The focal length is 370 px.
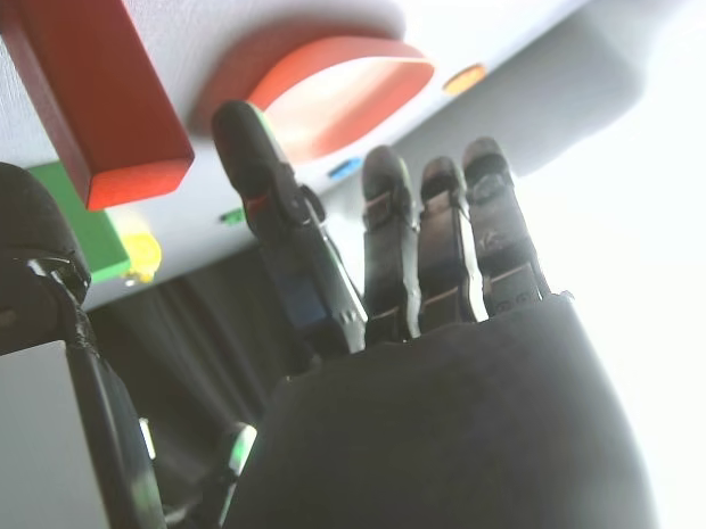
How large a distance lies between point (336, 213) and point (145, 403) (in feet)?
1.66

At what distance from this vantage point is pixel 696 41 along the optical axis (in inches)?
12.38

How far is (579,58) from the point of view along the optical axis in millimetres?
352

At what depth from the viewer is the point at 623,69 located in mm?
338

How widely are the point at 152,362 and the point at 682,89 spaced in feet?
2.87

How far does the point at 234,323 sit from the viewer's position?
2.712 feet

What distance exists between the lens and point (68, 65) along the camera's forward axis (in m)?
0.10

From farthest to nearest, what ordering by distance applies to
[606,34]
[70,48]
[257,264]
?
1. [257,264]
2. [606,34]
3. [70,48]

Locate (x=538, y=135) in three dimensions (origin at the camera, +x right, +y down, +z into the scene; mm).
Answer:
(205, -142, 412)

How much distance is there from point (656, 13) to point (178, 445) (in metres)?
0.92

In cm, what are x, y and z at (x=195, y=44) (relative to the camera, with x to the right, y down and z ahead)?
(-6.5, -9.1, 16.3)

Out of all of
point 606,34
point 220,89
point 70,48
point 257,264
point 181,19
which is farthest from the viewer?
point 257,264

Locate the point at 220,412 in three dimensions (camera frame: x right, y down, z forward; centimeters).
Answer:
(-27.1, 30.3, 76.8)

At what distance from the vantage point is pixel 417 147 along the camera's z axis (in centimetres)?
50.5

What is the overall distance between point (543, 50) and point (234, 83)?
1.036ft

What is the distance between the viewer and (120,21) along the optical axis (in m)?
0.11

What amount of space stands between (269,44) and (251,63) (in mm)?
14

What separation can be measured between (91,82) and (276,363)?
80.3cm

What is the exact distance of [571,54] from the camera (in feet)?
1.16

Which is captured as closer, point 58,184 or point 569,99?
point 58,184

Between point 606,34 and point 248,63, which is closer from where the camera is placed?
point 248,63

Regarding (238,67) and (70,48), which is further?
(238,67)

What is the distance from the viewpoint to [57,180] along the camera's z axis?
0.20 metres
